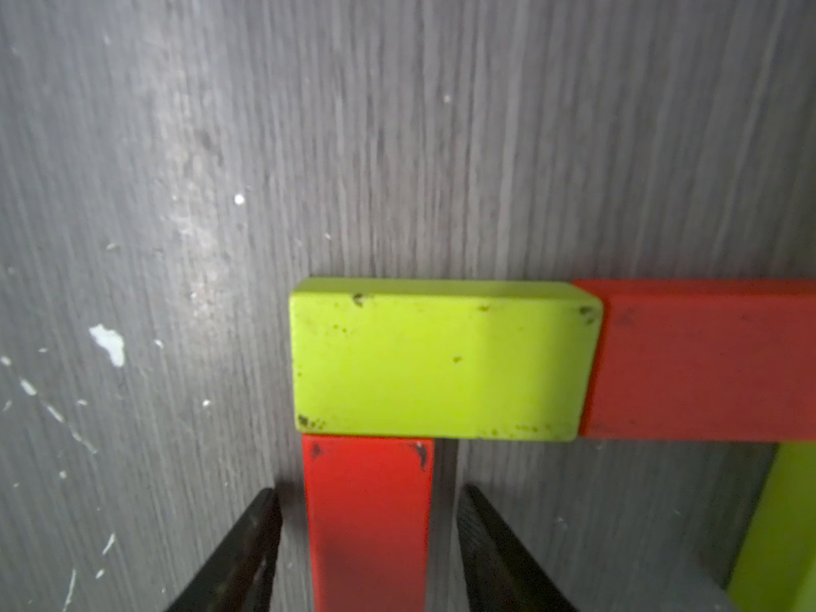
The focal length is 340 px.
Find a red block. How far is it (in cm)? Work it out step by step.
Location: (367, 477)
Edges: (308, 523), (428, 523)
Apparent span = 428 − 308 = 120 px
Real span ≈ 2.8 cm
Depth = focal length × real span / apparent span = 340 × 2.8 / 120 = 7.9 cm
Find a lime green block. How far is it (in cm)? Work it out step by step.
Location: (421, 358)
Edges: (292, 356), (591, 362)
Apparent span = √((591 − 292)² + (362 − 356)²) = 299 px
Real span ≈ 5.6 cm
Depth = focal length × real span / apparent span = 340 × 5.6 / 299 = 6.4 cm
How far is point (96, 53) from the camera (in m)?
0.071
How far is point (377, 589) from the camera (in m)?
0.084
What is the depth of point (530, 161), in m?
0.072
